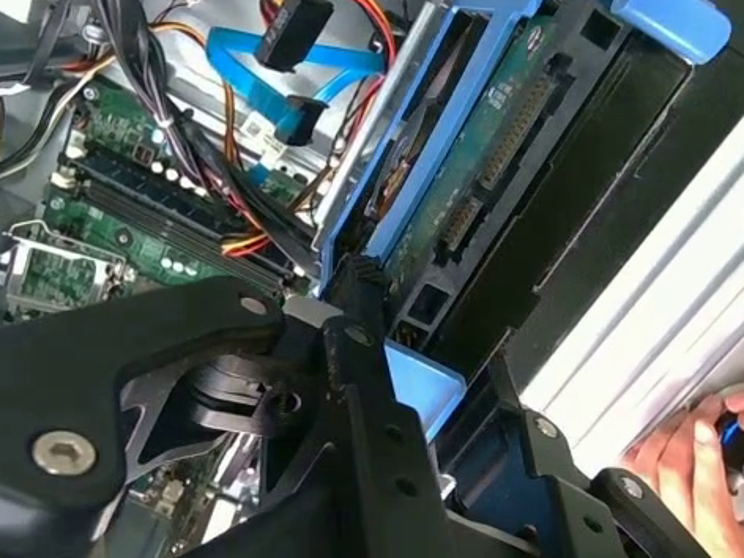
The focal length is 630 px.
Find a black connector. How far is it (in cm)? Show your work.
Pixel: (293, 30)
Endpoints: (274, 19), (316, 42)
Size in pixels = sqrt((316 - 274)**2 + (42 - 19)**2) = 48 px
Actual size ~ 1.4 cm
Depth = focal length * actual size / size in pixels = 630 * 1.4 / 48 = 18.4 cm
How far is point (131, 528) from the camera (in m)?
0.43
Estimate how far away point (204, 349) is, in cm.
9.6
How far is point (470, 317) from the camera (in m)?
0.13
